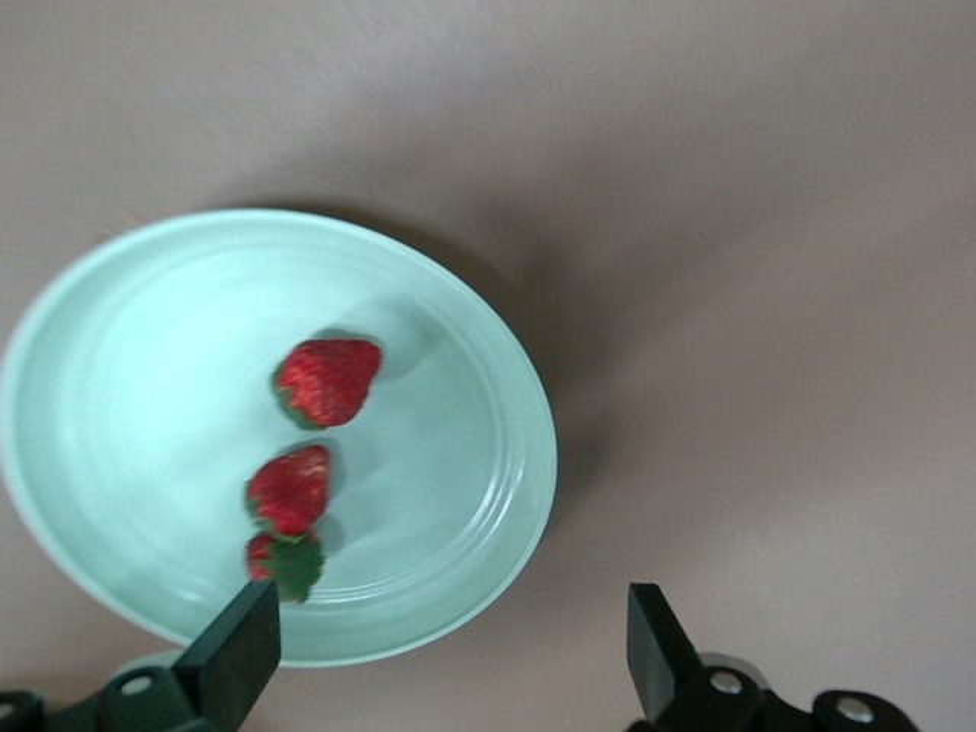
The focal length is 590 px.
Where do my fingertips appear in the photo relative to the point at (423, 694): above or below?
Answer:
In the photo, the fingertips are above the point at (423, 694).
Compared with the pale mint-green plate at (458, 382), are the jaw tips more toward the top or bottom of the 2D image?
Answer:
The jaw tips are closer to the bottom edge than the pale mint-green plate at (458, 382).
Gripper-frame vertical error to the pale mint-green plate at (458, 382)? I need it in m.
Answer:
It's 0.053 m up.
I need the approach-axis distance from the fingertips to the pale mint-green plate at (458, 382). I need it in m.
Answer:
Something like 0.070 m.
